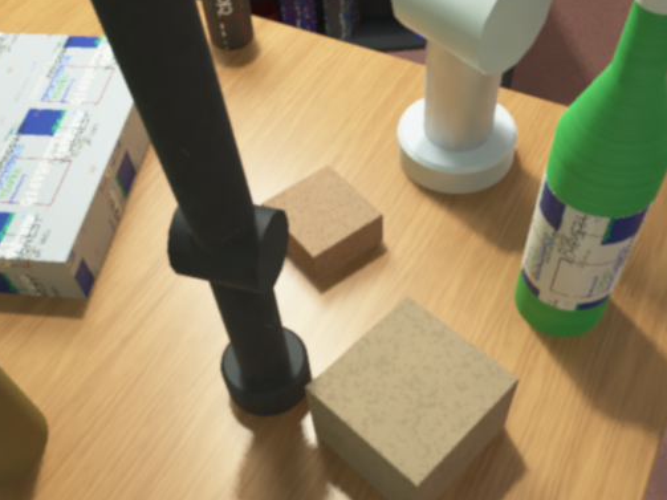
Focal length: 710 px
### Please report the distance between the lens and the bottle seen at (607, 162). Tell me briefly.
Its depth is about 0.440 m.

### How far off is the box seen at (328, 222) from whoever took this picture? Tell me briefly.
Roughly 0.634 m.

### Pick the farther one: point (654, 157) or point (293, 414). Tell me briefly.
The more distant is point (293, 414).

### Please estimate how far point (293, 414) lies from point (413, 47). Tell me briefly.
About 1.663 m, straight-line.

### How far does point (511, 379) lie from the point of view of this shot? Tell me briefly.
Close to 0.480 m.

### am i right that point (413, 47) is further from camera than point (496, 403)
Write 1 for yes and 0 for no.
1

